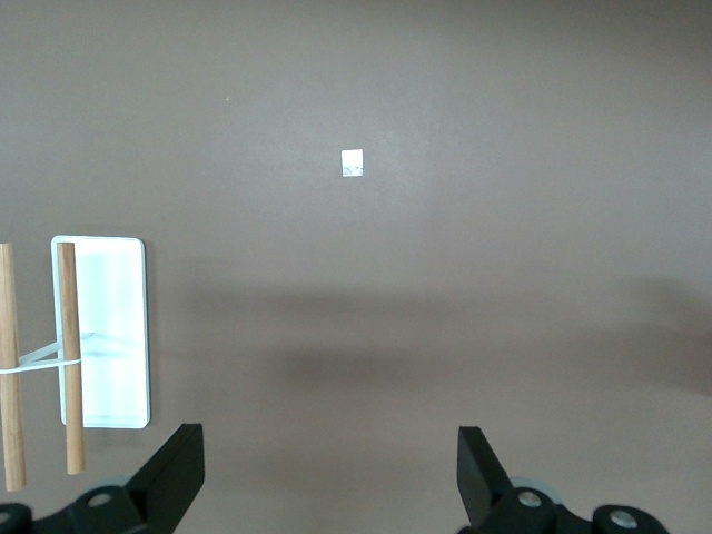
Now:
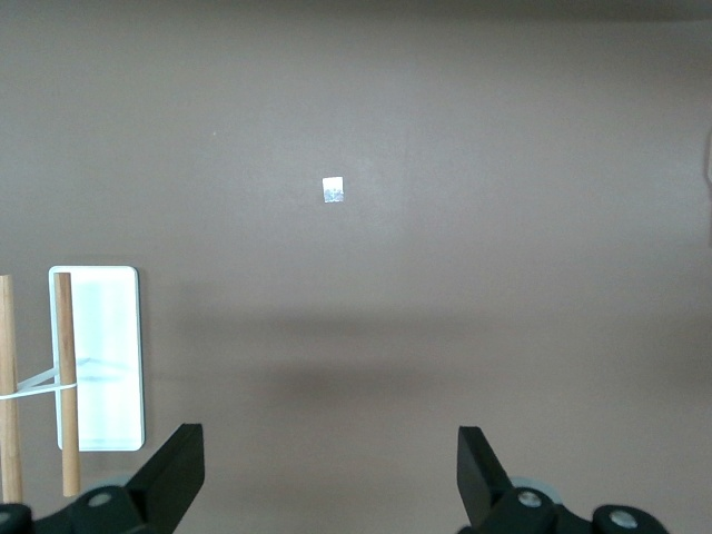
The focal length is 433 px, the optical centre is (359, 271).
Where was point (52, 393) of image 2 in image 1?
[55, 368]
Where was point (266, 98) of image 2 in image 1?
[283, 62]
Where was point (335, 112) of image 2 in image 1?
[357, 80]
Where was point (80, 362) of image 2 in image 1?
[84, 336]
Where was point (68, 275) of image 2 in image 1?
[72, 245]
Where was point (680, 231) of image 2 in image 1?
out of view
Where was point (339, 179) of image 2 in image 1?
[359, 152]
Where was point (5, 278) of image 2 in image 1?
[4, 246]
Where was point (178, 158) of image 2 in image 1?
[188, 124]
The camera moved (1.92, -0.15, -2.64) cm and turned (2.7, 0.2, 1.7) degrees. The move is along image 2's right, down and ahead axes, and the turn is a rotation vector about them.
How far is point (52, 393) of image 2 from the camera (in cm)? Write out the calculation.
Same point in image 1: (55, 368)
Lens distortion: small
With the camera's turn undone = (55, 368) rotated by (-2.7, -0.2, -1.7) degrees = (52, 399)
Parallax in y = 399 - 393 = 6 px, too small to triangulate
Depth ≈ 55.6 cm
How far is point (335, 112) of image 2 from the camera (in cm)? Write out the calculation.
Same point in image 1: (357, 80)
Lens distortion: small
With the camera's turn undone = (357, 80) rotated by (-2.7, -0.2, -1.7) degrees = (350, 104)
Parallax in x = 350 - 335 = 15 px
Pixels from centre = 350 - 359 = -9 px
Depth = (focal length · move right - pixels from centre · move ahead) / parallax = (433 · 1.92 - (-9) · (-2.64)) / 15 = (831.36 - 23.76) / 15 = 807.6 / 15 = 53.8 cm
